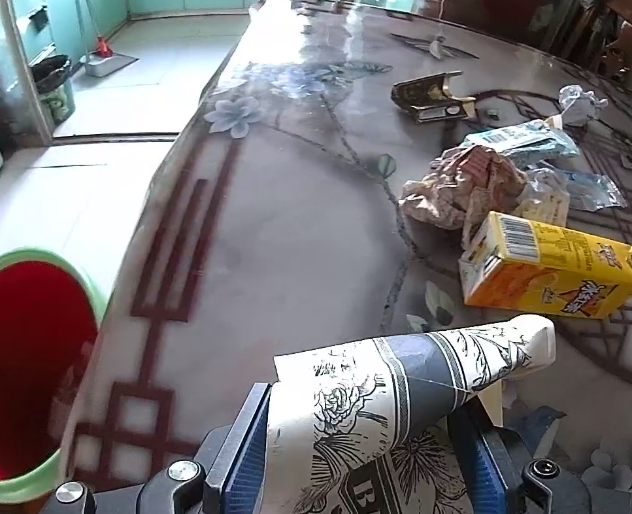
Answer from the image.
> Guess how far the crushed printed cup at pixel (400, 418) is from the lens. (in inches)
roughly 3.2 inches
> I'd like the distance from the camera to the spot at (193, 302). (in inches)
roughly 9.5 inches
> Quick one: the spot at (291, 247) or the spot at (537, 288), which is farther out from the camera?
the spot at (291, 247)
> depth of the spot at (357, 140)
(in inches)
roughly 13.6 inches
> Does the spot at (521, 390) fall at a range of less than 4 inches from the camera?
no
